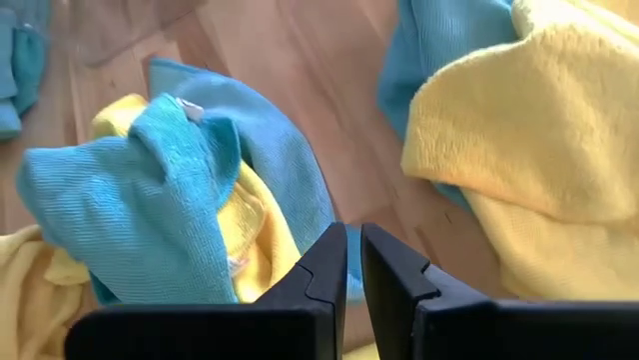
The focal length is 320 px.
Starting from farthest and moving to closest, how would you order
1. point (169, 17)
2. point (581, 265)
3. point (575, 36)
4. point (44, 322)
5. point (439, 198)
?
point (169, 17)
point (44, 322)
point (439, 198)
point (581, 265)
point (575, 36)

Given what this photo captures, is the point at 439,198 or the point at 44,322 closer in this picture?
the point at 439,198

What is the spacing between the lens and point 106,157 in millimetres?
198

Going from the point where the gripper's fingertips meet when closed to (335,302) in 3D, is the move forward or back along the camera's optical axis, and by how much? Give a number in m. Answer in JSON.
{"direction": "back", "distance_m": 0.048}

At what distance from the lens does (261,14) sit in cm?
31.6

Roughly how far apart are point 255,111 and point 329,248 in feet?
0.67

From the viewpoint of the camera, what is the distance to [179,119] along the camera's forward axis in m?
0.21

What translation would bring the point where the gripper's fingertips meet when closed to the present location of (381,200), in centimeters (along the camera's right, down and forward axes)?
(3.0, -0.4, 12.8)

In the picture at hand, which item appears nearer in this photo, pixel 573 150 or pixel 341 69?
pixel 573 150

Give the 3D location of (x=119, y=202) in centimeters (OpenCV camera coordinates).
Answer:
(-12.1, 1.3, 18.8)

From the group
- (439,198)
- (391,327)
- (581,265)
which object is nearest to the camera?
(391,327)

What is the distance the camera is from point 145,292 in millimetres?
177

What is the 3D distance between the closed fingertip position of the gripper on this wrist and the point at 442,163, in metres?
0.10

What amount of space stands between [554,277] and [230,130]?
0.721 ft

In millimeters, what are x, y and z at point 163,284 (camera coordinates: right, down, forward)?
(-88, 57, 175)

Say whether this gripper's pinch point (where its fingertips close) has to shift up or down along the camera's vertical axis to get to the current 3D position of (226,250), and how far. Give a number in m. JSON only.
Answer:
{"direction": "down", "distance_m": 0.021}

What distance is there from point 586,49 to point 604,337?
6.48 inches

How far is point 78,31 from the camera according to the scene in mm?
379

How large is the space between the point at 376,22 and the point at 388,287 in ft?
0.86

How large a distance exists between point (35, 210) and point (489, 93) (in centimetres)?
29.1

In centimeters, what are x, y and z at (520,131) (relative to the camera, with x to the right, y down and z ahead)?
(10.5, -2.6, 17.3)

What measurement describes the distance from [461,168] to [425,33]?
90 mm

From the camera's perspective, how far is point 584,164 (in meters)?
0.17

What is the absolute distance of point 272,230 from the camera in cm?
20.3

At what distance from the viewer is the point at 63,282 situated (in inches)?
9.58

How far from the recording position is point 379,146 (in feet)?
0.81
